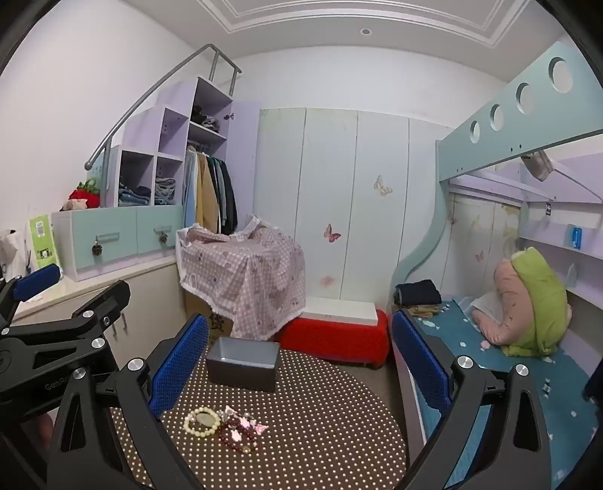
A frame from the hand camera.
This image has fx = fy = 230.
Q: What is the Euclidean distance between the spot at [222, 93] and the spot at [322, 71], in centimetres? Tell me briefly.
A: approx 86 centimetres
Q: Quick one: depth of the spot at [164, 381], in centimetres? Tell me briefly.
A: Around 7 centimetres.
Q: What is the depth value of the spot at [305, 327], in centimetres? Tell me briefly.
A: Roughly 149 centimetres from the viewpoint.
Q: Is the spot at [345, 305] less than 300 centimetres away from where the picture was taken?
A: Yep.
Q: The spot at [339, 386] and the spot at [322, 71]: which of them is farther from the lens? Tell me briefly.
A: I'd go with the spot at [322, 71].
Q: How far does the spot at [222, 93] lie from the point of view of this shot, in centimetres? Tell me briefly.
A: Maybe 145 centimetres.
